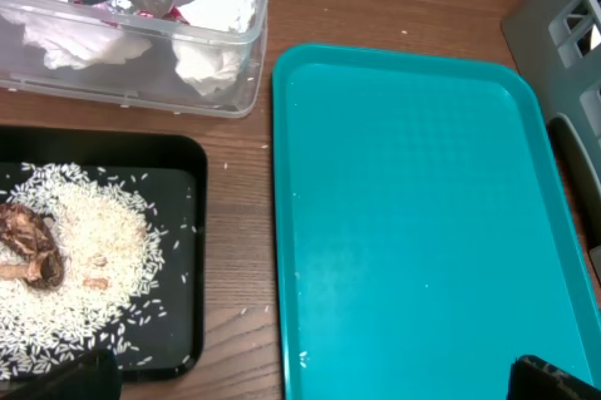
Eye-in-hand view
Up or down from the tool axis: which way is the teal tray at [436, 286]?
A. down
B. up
A. down
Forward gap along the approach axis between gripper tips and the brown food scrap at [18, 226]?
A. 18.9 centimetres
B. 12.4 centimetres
A. 18.9 centimetres
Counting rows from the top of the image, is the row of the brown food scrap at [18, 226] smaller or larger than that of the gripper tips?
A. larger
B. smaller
B. smaller
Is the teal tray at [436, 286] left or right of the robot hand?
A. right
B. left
A. right
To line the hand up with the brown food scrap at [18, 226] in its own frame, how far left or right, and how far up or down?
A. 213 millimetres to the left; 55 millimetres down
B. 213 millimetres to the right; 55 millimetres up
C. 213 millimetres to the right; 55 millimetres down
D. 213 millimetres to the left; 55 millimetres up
A. 213 millimetres to the left; 55 millimetres down
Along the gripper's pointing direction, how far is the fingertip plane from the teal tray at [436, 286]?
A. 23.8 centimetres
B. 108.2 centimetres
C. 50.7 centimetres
A. 23.8 centimetres
